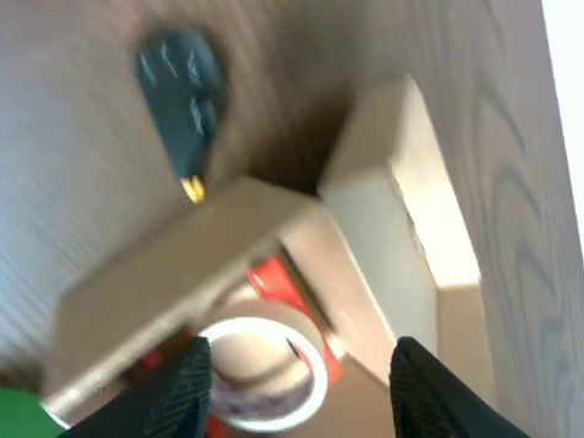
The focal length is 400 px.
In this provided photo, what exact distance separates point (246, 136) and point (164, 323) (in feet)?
0.508

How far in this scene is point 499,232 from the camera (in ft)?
1.509

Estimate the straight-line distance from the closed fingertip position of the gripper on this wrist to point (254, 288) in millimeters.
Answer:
174

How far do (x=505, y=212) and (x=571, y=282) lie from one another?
0.755ft

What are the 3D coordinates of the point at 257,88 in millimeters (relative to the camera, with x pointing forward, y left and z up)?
(272, 24, 90)

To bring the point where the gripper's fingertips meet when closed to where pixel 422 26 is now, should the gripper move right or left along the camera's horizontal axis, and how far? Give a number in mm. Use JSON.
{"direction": "right", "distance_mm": 112}

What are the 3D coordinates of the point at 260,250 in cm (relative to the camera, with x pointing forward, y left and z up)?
(17.8, 1.4, -1.4)

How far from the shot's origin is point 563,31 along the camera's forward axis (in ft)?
1.181

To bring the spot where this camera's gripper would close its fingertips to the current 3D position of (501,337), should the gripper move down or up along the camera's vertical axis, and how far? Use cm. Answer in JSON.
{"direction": "down", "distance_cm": 12.3}

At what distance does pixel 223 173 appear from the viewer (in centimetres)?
27.1

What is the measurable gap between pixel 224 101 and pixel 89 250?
0.126 meters

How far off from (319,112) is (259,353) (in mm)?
192

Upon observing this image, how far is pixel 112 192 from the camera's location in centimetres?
23.8

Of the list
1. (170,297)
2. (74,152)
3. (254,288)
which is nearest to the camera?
(170,297)

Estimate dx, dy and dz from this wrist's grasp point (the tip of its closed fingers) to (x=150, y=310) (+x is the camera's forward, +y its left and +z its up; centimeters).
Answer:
(7.2, 6.0, -0.5)

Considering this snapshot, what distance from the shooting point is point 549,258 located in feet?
1.760

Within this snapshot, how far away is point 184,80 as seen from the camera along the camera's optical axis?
9.47 inches

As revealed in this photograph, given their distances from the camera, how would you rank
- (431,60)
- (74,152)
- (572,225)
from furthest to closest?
(572,225)
(431,60)
(74,152)

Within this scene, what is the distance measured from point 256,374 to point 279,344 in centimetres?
2.8

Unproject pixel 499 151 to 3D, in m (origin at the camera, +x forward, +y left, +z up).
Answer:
(0.427, -0.227, 0.074)

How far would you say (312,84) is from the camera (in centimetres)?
29.4

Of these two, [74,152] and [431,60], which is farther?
[431,60]

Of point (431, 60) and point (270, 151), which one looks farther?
point (431, 60)

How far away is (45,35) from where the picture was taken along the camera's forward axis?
206mm

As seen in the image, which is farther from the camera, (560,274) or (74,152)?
(560,274)

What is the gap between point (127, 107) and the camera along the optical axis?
0.764 ft

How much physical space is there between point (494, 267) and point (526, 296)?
0.334 feet
